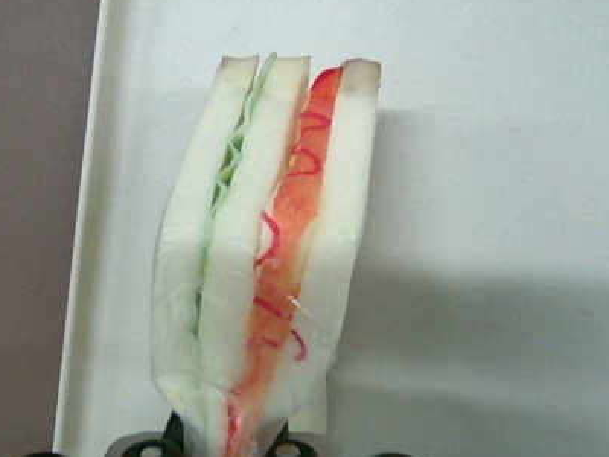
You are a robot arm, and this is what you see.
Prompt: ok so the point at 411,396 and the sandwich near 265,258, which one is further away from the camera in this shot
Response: The point at 411,396.

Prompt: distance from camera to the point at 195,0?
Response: 0.217 m.

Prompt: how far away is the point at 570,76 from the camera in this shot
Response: 0.210 m.

